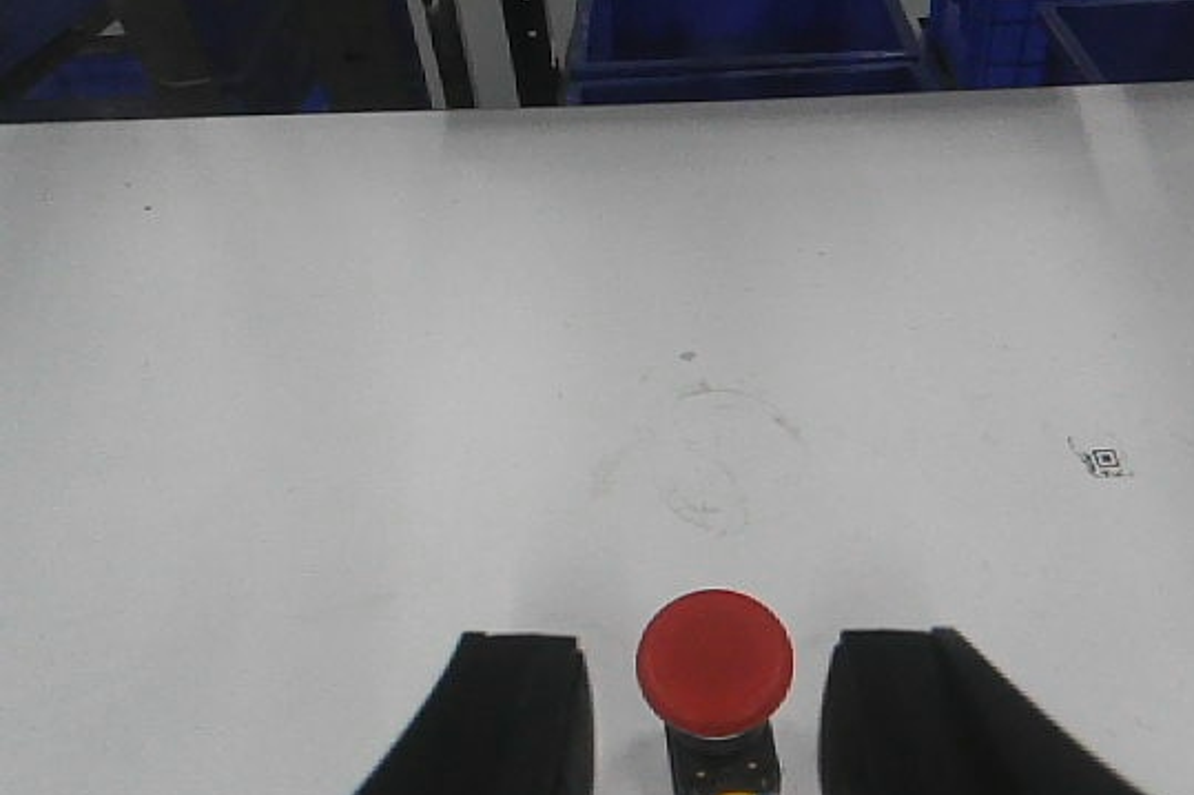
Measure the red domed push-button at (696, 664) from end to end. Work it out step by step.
Actual size ≈ 3.8 cm
Edges: (636, 664), (791, 664)
Size in pixels = 791 - 636 = 155 px
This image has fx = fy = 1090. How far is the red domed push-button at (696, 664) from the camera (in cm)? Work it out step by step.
Depth = focal length * actual size / size in pixels = 1090 * 3.8 / 155 = 26.7 cm
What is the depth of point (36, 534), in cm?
38.2
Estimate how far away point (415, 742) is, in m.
0.091
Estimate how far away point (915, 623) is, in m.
0.360
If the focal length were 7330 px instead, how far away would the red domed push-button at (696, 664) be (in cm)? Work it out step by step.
Depth = focal length * actual size / size in pixels = 7330 * 3.8 / 155 = 179.7 cm
